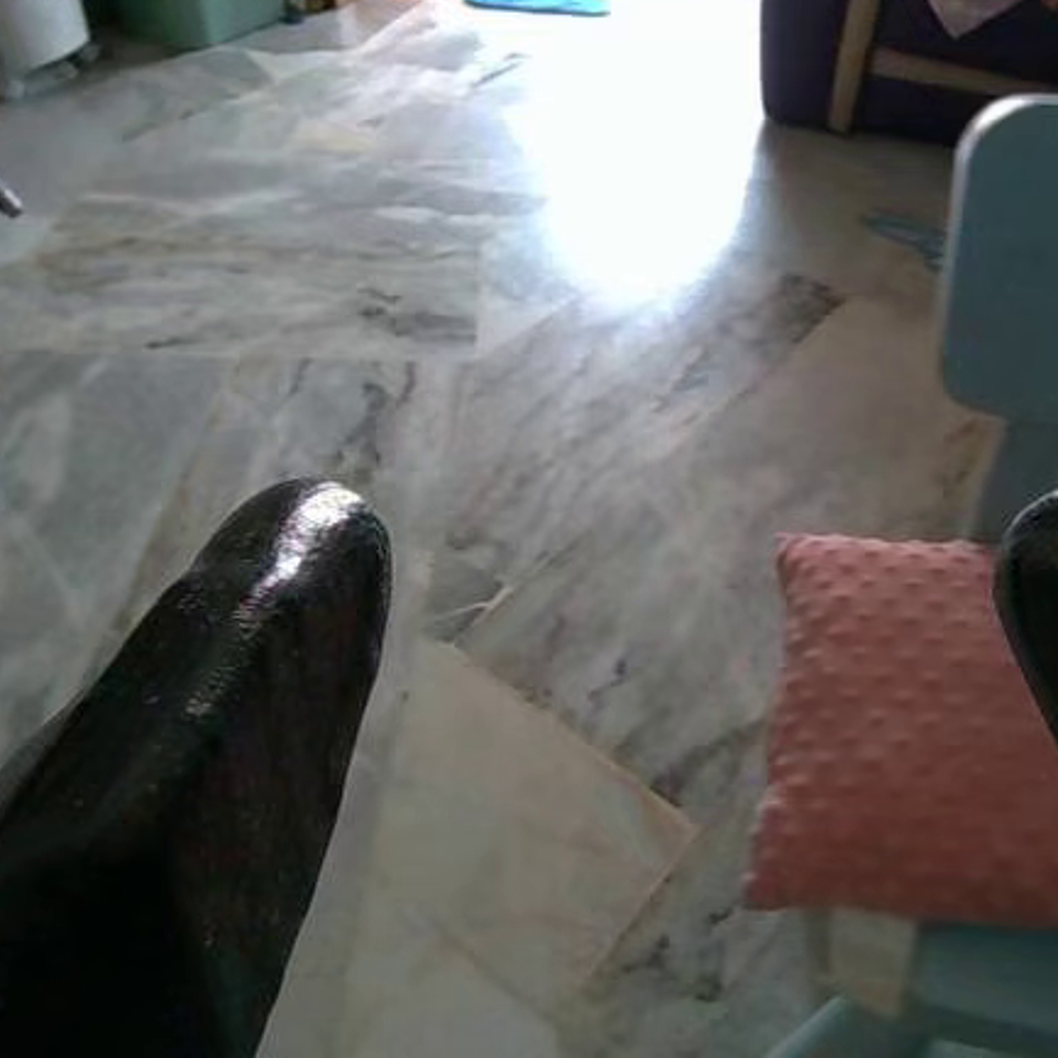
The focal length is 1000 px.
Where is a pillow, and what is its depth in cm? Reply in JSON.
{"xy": [919, 795], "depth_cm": 54.7}
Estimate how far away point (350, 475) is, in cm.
119.8
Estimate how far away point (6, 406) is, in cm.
124.1
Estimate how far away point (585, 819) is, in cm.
90.3
